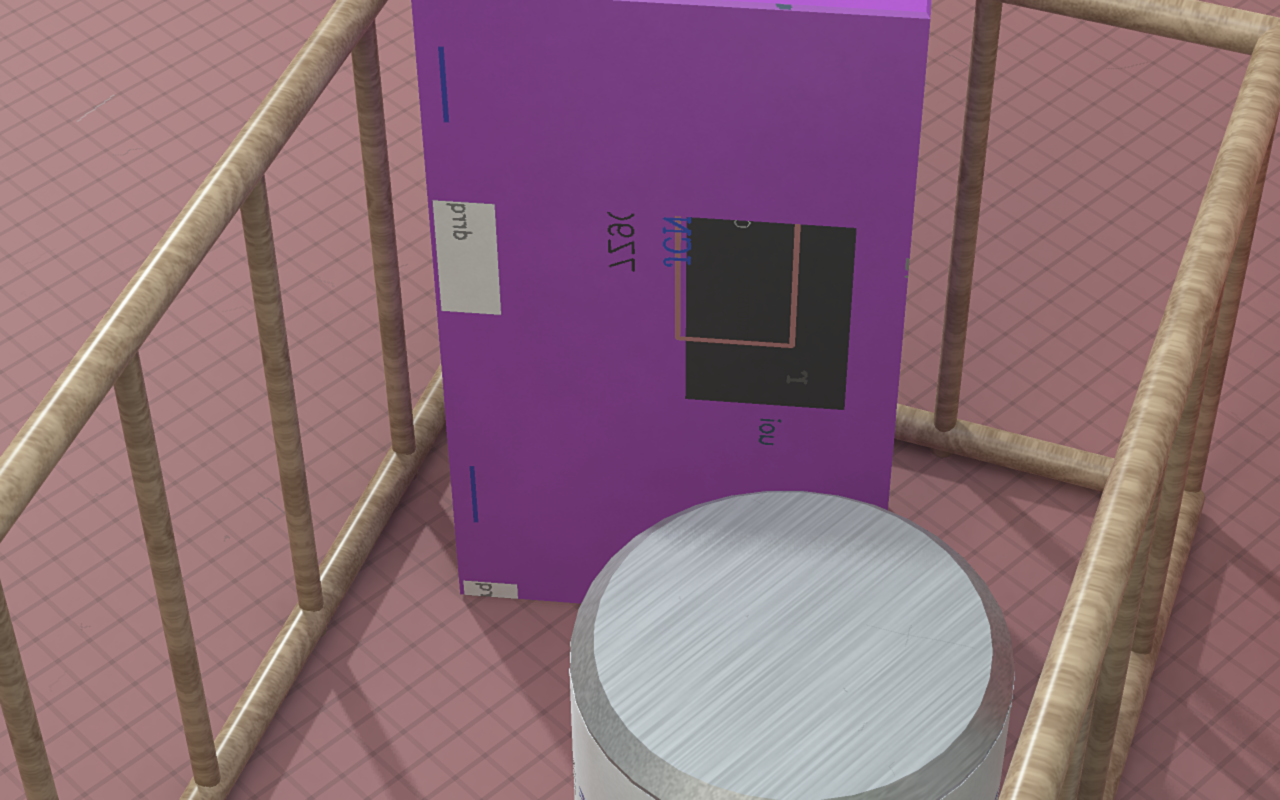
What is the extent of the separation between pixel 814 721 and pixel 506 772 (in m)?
0.144

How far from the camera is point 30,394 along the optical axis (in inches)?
25.41

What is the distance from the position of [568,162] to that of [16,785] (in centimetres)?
18.0

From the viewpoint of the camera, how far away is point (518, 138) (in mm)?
504

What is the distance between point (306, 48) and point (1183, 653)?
230mm

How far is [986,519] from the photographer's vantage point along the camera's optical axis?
615 millimetres

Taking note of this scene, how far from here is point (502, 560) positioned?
590 mm

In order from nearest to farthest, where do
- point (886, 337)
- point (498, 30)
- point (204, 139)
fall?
point (498, 30) < point (886, 337) < point (204, 139)

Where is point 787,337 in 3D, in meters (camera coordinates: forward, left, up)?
(0.533, -0.029, 0.012)

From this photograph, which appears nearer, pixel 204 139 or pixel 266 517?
pixel 266 517

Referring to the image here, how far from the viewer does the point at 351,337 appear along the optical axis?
25.93 inches

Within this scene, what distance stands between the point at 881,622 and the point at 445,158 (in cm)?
12.7

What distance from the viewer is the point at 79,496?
62.2 centimetres

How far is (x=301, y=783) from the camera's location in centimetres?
56.5

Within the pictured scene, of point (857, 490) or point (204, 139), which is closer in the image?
point (857, 490)

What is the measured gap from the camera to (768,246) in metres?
0.517

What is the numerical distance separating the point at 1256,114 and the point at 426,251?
0.247 m

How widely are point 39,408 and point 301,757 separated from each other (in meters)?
0.144

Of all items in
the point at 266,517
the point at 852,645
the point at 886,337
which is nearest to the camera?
the point at 852,645

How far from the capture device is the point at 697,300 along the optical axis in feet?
1.735

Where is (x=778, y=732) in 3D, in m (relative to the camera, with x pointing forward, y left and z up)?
(0.435, -0.022, -0.053)

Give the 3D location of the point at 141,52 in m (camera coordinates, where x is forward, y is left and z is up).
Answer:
(0.738, 0.136, 0.094)
